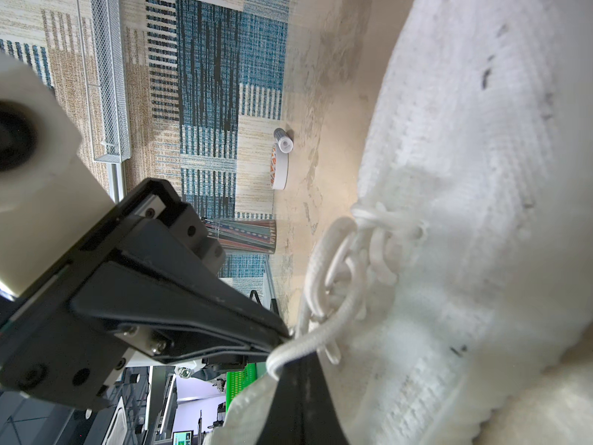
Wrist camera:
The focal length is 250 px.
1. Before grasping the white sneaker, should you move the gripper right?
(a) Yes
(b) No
a
